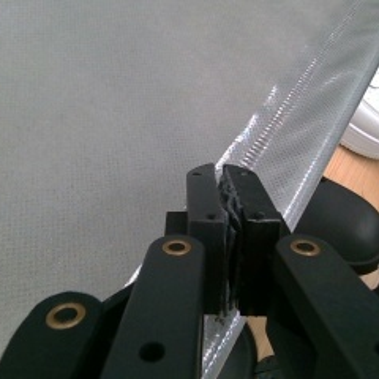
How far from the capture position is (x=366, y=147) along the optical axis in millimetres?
391

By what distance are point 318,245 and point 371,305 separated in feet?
0.065

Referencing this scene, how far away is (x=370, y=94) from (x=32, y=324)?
406 mm

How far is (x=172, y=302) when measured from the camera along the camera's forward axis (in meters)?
0.060

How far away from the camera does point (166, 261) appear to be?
0.071 m

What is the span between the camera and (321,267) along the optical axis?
67mm

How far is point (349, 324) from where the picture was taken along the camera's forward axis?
53 millimetres

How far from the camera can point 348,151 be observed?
40.9 centimetres

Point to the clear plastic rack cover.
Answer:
(291, 158)

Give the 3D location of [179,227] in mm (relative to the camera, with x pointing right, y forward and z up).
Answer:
(-3, 93, -10)

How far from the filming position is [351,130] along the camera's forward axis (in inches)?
15.28

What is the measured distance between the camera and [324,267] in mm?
67

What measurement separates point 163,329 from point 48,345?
0.018 m

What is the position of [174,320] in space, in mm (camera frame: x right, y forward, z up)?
(-2, 56, -21)
